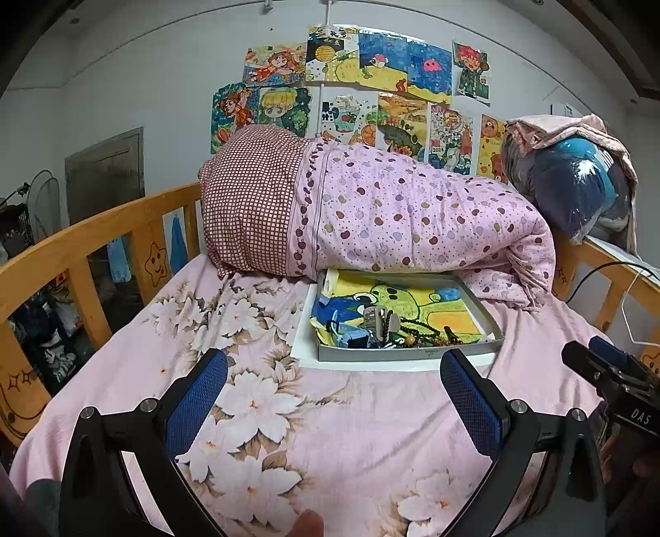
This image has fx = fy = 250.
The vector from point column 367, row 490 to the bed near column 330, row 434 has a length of nine centimetres.
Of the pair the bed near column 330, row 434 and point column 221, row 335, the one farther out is point column 221, row 335.
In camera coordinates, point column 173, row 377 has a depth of twenty-nine centimetres.
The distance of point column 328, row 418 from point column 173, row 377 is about twenty-two centimetres.
